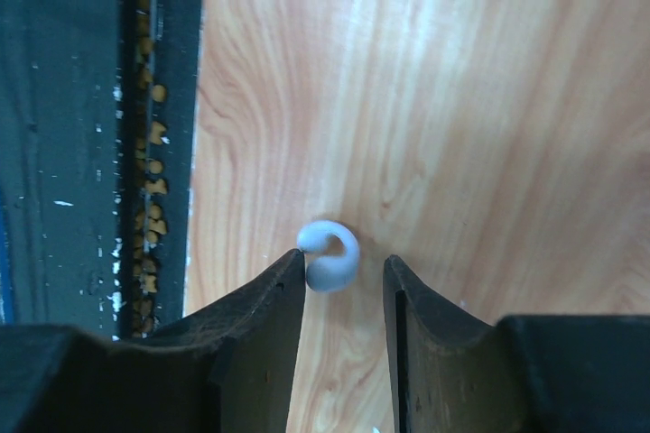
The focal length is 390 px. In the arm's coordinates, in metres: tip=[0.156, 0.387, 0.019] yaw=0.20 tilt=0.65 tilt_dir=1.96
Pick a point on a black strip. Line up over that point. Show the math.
Black strip: pixel (151, 135)
Going straight down, the gripper lands at: (343, 258)
Offset right in the picture ≈ -0.092 m
Offset up in the picture ≈ 0.047 m
Picture right, in the arm's axes = (cos(yaw), sin(yaw)) = (cos(0.20), sin(0.20)) = (0.980, 0.199)
Picture up, in the arm's axes = (-sin(yaw), cos(yaw)) = (-0.199, 0.980)
Move = offset right · picture right + offset up · picture up = -0.092 · (0.980, 0.199) + 0.047 · (-0.199, 0.980) = (-0.100, 0.028) m
Target = tip + move = (0.156, 0.387) + (-0.100, 0.028) = (0.056, 0.415) m
Distance to move = √((-0.100)² + 0.028²) = 0.104 m
Lined up before the move (within 0.02 m)? 0.104 ≥ 0.02, so no
